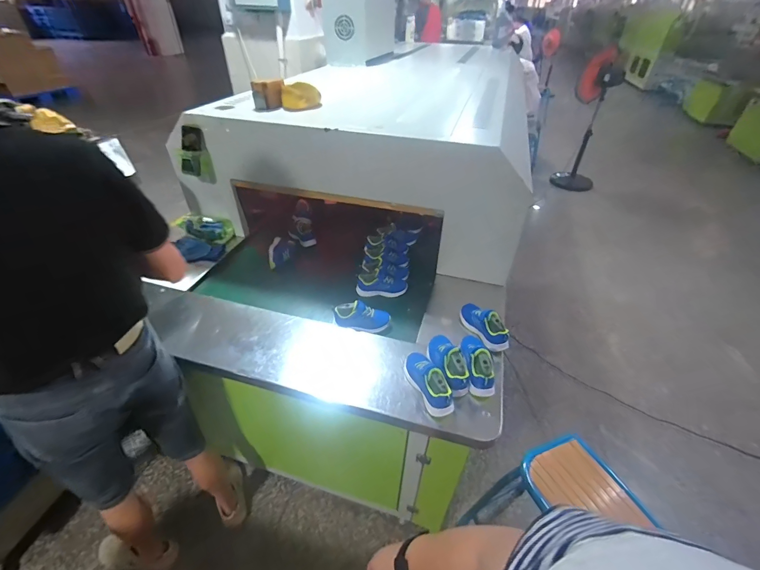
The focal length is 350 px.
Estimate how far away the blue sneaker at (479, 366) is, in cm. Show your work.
Opposite edges: (472, 335), (485, 398)
Actual size across the view: about 16.9 cm
Size in pixels = sqrt((485 - 472)^2 + (398 - 335)^2) = 64 px
Depth = focal length * actual size / size in pixels = 350 * 16.9 / 64 = 92.4 cm
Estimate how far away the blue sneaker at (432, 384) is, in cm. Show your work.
Opposite edges: (411, 352), (449, 415)
Actual size across the view: about 18.0 cm
Size in pixels = sqrt((449 - 411)^2 + (415 - 352)^2) = 74 px
Depth = focal length * actual size / size in pixels = 350 * 18.0 / 74 = 85.1 cm
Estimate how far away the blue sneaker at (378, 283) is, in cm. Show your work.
Opposite edges: (357, 282), (408, 283)
Actual size across the view: about 17.4 cm
Size in pixels = sqrt((408 - 357)^2 + (283 - 282)^2) = 51 px
Depth = focal length * actual size / size in pixels = 350 * 17.4 / 51 = 119.4 cm
